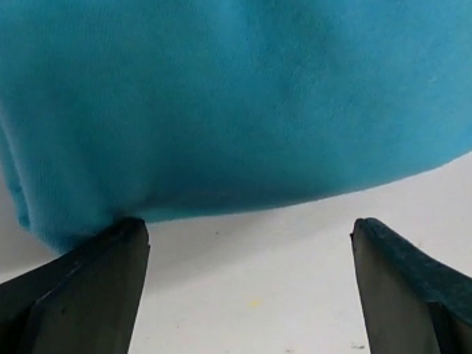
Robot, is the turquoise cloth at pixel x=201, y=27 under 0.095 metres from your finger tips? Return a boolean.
True
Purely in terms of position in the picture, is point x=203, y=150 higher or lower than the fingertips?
Higher
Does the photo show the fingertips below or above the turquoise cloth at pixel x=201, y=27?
Below
